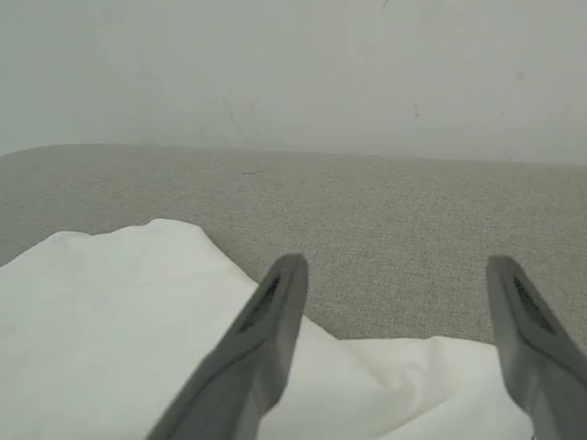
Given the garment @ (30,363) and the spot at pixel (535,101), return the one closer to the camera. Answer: the garment @ (30,363)
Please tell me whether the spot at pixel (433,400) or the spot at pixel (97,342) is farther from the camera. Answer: the spot at pixel (97,342)
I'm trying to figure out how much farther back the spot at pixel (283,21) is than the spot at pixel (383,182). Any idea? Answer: 15.9 cm
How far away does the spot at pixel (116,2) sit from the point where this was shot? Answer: 67.1 cm
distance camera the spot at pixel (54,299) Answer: 35.8 cm
